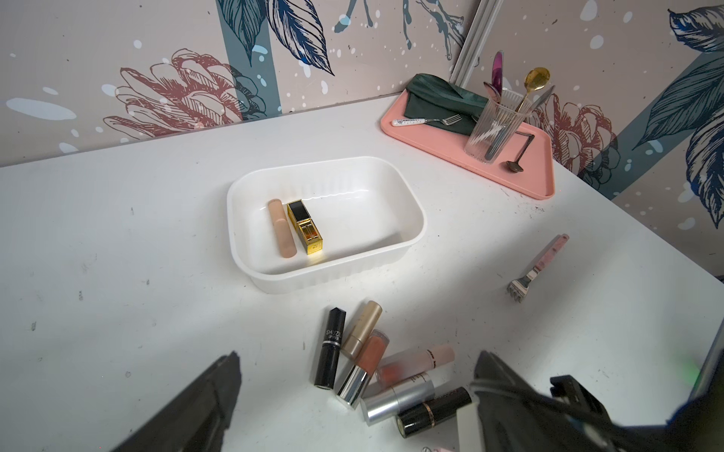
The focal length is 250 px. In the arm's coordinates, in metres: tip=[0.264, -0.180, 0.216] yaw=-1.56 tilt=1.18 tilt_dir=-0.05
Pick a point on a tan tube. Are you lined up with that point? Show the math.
Tan tube: pixel (285, 240)
Going straight down, the gripper lands at: (326, 419)
Error right in the image ≈ -0.071 m
Error up in the image ≈ 0.179 m
Image right, in the arm's axes = (cos(yaw), sin(yaw)) = (cos(-1.56), sin(-1.56)) = (0.011, -1.000)
Image up, in the arm's axes = (-sin(yaw), cos(yaw)) = (1.000, 0.011)
Move = error right × image right + error up × image up = -0.071 × (0.011, -1.000) + 0.179 × (1.000, 0.011) = (0.178, 0.073) m
New position = tip + move = (0.264, -0.180) + (0.178, 0.073) = (0.442, -0.107) m
Length of the move = √(0.178² + 0.073²) = 0.192 m
Lined up (within 0.02 m)? 0.192 ≥ 0.02, so no
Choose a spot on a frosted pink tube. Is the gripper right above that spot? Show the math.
Frosted pink tube: pixel (431, 358)
Going straight down, the gripper lands at: (326, 419)
Error right in the image ≈ 0.112 m
Error up in the image ≈ 0.051 m
Image right, in the arm's axes = (cos(yaw), sin(yaw)) = (cos(-1.56), sin(-1.56)) = (0.011, -1.000)
Image up, in the arm's axes = (-sin(yaw), cos(yaw)) = (1.000, 0.011)
Move = error right × image right + error up × image up = 0.112 × (0.011, -1.000) + 0.051 × (1.000, 0.011) = (0.052, -0.111) m
New position = tip + move = (0.264, -0.180) + (0.052, -0.111) = (0.316, -0.291) m
Length of the move = √(0.052² + (-0.111)²) = 0.123 m
Lined up (within 0.02 m)? 0.123 ≥ 0.02, so no
